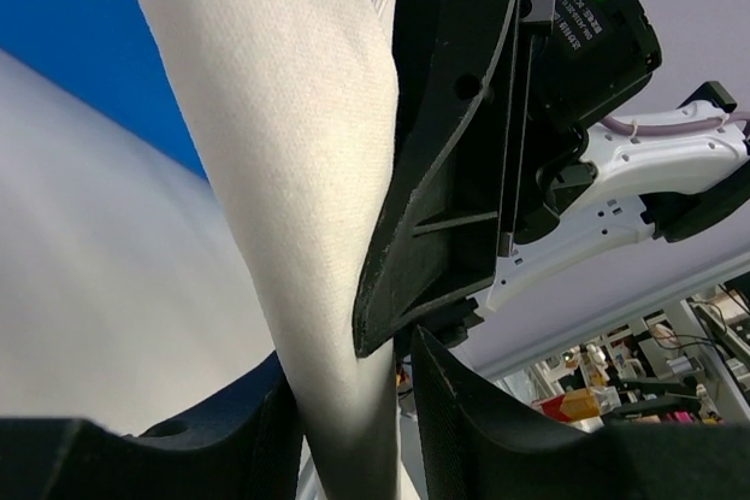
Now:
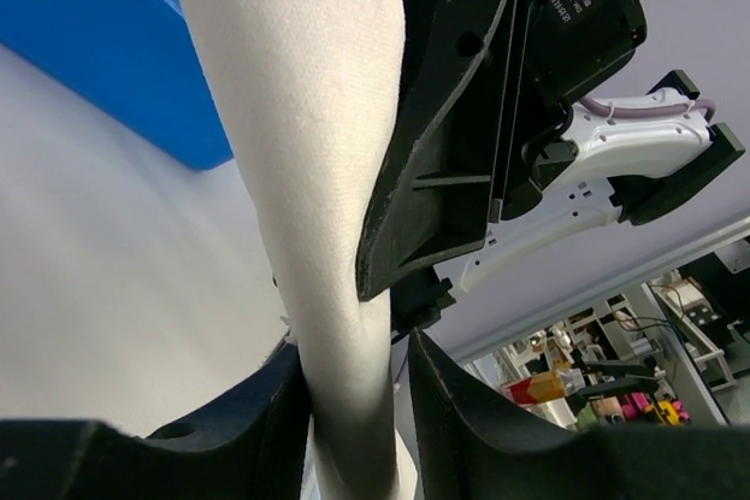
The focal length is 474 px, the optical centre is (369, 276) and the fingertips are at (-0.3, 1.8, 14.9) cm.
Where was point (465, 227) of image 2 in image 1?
[473, 263]
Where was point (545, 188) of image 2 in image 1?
[563, 212]
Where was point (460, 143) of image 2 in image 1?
[466, 180]
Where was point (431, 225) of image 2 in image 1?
[438, 264]
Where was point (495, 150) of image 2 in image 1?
[501, 186]
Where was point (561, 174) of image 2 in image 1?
[580, 197]
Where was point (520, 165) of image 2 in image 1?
[534, 191]
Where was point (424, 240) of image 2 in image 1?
[430, 281]
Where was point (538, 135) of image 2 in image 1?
[553, 160]
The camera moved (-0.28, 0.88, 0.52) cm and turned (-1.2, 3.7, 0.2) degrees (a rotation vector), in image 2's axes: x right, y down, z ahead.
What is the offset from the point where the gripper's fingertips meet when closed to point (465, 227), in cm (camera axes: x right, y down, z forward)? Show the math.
Match in image 1: (473, 263)
Lens distortion: small
With the camera's turn undone = (473, 263) rotated by (1.2, -3.7, -0.2) degrees = (441, 253)
Disparity in y = 253 - 227 = 26 px
Pixels from centre = 253 - 276 = -23 px
Depth = (focal length * move down - pixels from centre * move ahead) / disparity = (474 * 0.88 - (-23) * 0.52) / 26 = (417.12 - (-11.96)) / 26 = 429.08 / 26 = 16.5 cm
Right of the camera = (x - centre x) * depth / focal length = (465 - 369) * 16.5 / 474 = 3.3 cm
Down from the camera = (y - centre y) * depth / focal length = (227 - 276) * 16.5 / 474 = -1.7 cm
Offset = (right, down, depth) - fingertips = (3.3, -1.7, 16.5) - (-0.3, 1.8, 14.9) = (3.6, -3.5, 1.6) cm
Is that point where the fingertips would close? no
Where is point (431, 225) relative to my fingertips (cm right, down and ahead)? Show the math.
Match in image 1: (438, 264)
Lens distortion: small
With the camera's turn undone = (438, 264) rotated by (1.2, -3.7, -0.2) degrees = (407, 254)
Disparity in y = 254 - 225 = 29 px
Pixels from centre = 254 - 276 = -22 px
Depth = (focal length * move down - pixels from centre * move ahead) / disparity = (474 * 0.88 - (-22) * 0.52) / 29 = (417.12 - (-11.44)) / 29 = 428.56 / 29 = 14.8 cm
Right of the camera = (x - centre x) * depth / focal length = (431 - 369) * 14.8 / 474 = 1.9 cm
Down from the camera = (y - centre y) * depth / focal length = (225 - 276) * 14.8 / 474 = -1.6 cm
Offset = (right, down, depth) - fingertips = (1.9, -1.6, 14.8) - (-0.3, 1.8, 14.9) = (2.2, -3.4, -0.1) cm
Is that point where the fingertips would close? no
